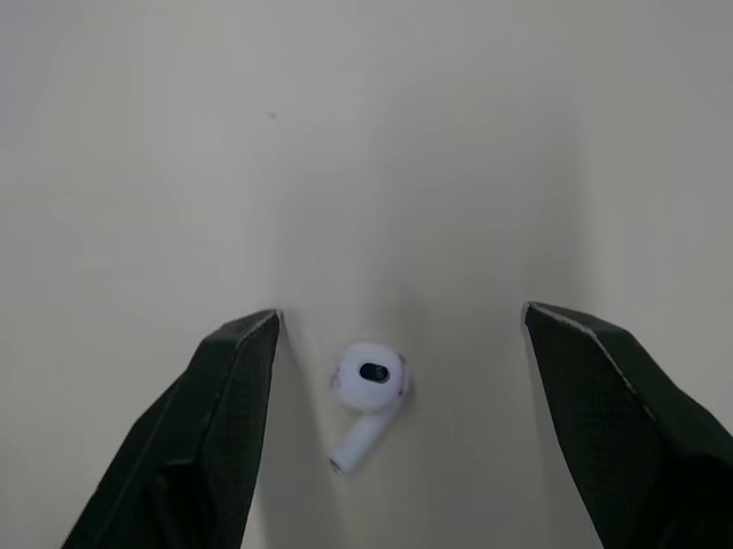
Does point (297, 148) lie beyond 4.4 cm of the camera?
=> Yes.
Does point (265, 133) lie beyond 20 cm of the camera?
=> No.
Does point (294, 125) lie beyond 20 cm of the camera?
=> No.
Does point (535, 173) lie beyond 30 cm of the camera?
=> No.
